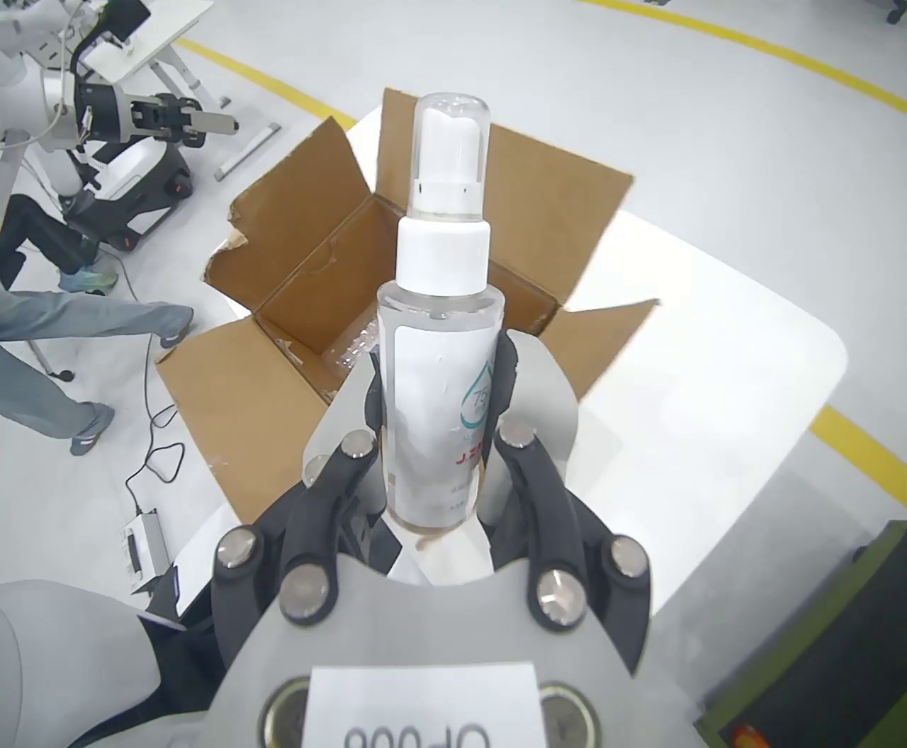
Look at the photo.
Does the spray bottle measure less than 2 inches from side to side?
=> Yes.
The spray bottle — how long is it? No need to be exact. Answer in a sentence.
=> The maximum extent of the spray bottle is roughly 6 inches.
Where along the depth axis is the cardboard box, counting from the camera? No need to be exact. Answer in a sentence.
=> From the look of it, the cardboard box is 17 inches from the camera.
